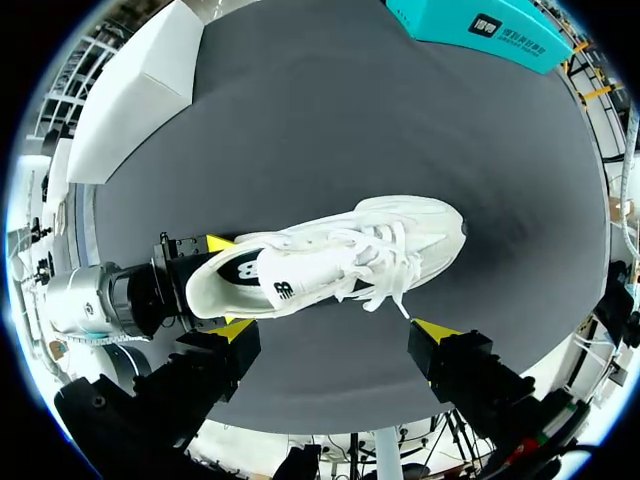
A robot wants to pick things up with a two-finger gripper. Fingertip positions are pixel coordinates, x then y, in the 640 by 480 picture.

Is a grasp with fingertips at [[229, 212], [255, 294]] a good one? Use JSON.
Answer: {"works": false, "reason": "off_balance"}

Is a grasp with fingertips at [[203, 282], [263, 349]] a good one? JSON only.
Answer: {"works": false, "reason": "finger_hits_object"}

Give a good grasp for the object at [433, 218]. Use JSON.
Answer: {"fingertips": [[325, 210], [352, 306]]}

